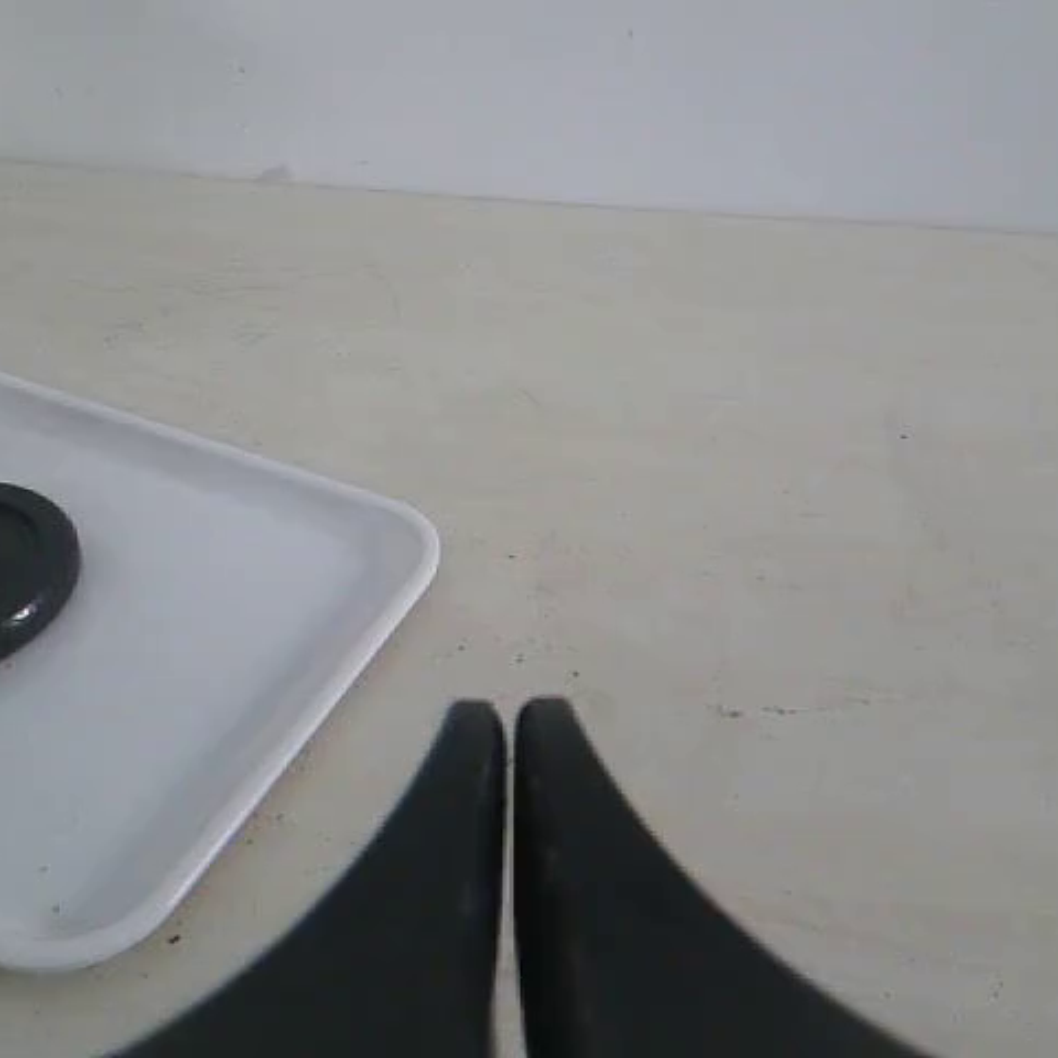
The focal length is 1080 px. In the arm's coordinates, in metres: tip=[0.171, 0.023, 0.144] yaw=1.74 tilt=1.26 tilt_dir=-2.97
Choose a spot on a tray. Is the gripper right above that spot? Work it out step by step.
Tray: at (199, 730)
Where the gripper would land: below the image
Error right in the image ≈ -0.093 m
Error up in the image ≈ 0.142 m
Image right, in the arm's axes = (cos(yaw), sin(yaw)) = (cos(1.74), sin(1.74)) = (-0.168, 0.986)
Image up, in the arm's axes = (-sin(yaw), cos(yaw)) = (-0.986, -0.168)
Move = error right × image right + error up × image up = -0.093 × (-0.168, 0.986) + 0.142 × (-0.986, -0.168) = (-0.124, -0.116) m
Goal = tip + move = (0.171, 0.023) + (-0.124, -0.116) = (0.047, -0.093) m
Length of the move = √((-0.124)² + (-0.116)²) = 0.170 m
Lined up (within 0.02 m)? 0.170 ≥ 0.02, so no
